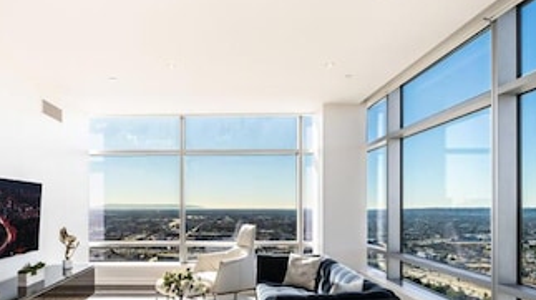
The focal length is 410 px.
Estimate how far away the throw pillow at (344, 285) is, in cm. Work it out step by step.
Opposite edges: (330, 288), (363, 284)
Actual size ≈ 29.2 cm
Size in the image = √((363 − 330)² + (288 − 284)²) = 33 px
Depth = focal length × actual size / size in the image = 410 × 29.2 / 33 = 362.8 cm
